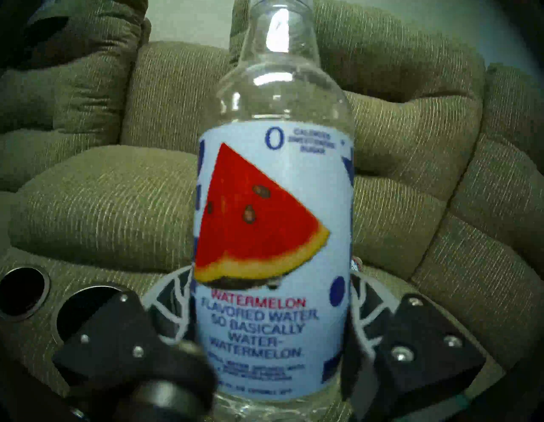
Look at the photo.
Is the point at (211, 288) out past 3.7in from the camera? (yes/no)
no
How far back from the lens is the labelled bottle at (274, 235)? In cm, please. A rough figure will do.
~6cm
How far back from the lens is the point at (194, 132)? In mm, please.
~596mm
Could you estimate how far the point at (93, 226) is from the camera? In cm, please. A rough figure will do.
~24cm
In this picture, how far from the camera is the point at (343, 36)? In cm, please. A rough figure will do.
~42cm
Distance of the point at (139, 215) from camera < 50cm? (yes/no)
yes
